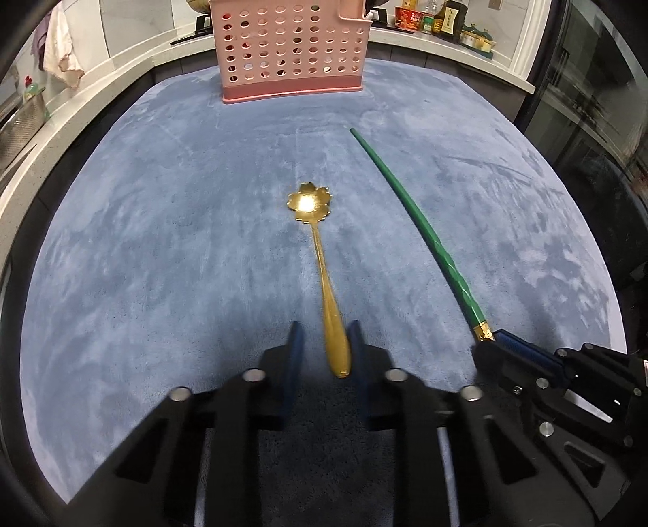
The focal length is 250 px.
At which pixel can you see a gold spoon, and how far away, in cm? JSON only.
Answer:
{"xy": [319, 259], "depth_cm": 14.7}

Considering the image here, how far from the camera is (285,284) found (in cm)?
13.8

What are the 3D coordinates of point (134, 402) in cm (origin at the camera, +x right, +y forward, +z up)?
(-11.0, 9.6, -8.1)

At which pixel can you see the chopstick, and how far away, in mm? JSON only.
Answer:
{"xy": [418, 218], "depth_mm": 165}

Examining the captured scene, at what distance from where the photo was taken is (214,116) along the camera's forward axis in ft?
0.756

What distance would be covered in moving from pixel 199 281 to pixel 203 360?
4.7 cm

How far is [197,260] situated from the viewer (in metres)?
0.142

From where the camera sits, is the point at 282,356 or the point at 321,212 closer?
the point at 282,356

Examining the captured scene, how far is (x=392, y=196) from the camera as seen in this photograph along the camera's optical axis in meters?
0.175

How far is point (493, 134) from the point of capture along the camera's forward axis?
10.18 inches

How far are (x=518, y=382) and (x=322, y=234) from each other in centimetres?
14.0

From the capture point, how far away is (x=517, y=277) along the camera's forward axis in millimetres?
147

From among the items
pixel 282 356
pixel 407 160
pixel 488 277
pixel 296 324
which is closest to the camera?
pixel 282 356

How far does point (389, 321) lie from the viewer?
0.427 ft

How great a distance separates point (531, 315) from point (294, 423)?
174 mm

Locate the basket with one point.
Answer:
[292,48]

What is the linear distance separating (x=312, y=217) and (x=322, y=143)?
0.090 m

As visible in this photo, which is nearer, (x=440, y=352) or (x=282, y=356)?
(x=282, y=356)

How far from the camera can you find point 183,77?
32.6 cm

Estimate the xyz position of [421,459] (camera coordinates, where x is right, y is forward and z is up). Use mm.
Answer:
(24, 43, -48)
